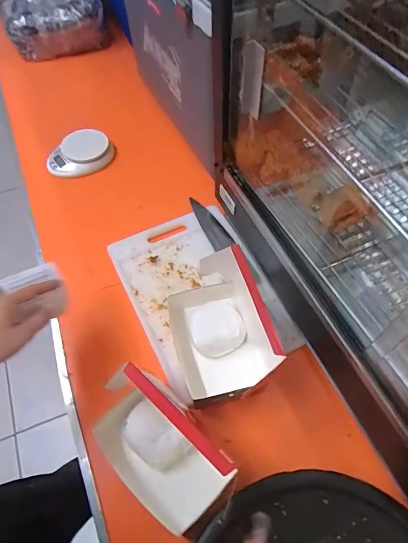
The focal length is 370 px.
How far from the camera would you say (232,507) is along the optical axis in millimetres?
458

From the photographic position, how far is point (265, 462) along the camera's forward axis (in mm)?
540

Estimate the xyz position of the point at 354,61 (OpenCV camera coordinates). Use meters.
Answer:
(0.270, -0.377, 0.659)

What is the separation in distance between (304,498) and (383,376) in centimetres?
18.6

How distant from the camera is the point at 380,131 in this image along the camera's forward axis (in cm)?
75.1

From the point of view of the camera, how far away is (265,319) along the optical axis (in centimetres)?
49.2

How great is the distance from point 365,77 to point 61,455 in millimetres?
1414

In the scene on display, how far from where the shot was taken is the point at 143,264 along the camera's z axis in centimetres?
69.7

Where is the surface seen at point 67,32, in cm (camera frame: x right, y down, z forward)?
(-37.7, -65.9, 101.2)

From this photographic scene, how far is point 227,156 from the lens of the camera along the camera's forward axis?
676mm

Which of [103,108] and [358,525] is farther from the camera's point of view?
[103,108]

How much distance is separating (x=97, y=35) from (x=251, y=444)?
1099 millimetres

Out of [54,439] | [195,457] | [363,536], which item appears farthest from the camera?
[54,439]

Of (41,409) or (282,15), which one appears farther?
(41,409)

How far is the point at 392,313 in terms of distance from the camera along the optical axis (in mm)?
519

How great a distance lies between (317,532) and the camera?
0.455 m

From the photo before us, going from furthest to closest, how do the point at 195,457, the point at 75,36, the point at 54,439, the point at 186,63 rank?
the point at 54,439 → the point at 75,36 → the point at 186,63 → the point at 195,457

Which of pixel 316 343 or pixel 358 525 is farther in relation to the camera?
pixel 316 343

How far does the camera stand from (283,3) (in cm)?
52.1

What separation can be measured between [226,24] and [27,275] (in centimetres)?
43.5

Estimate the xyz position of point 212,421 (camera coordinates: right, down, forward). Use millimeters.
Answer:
(13, 231, 565)

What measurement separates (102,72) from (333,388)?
1150 mm

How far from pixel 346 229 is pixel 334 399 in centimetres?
27.5
